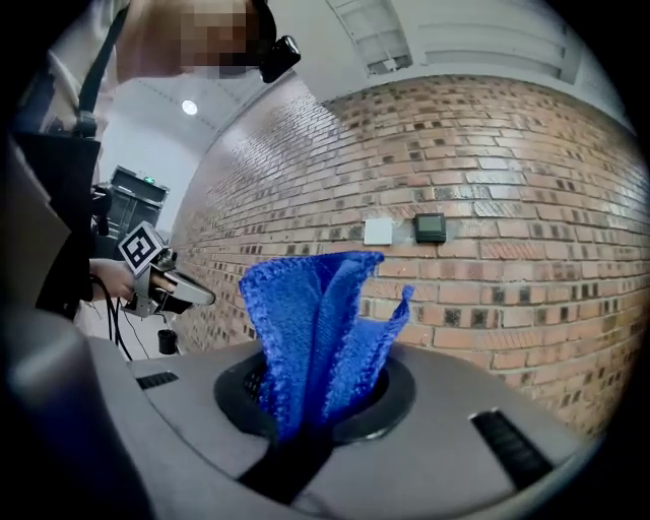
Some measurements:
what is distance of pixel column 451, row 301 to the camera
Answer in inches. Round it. Around 13 inches
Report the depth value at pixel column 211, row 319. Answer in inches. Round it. Around 35 inches
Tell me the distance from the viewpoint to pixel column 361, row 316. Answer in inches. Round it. Around 18 inches
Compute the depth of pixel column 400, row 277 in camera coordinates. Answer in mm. Around 419 millimetres
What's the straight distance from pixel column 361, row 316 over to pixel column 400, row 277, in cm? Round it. Around 17 centimetres
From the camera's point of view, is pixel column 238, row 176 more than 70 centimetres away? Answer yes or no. Yes
